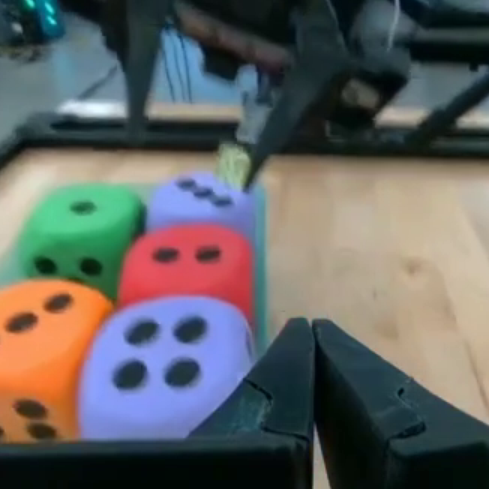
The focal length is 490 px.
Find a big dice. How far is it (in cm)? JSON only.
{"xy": [189, 260], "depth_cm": 30.4}
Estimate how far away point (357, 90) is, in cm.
25.6
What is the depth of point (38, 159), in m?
0.611
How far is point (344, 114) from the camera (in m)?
0.276
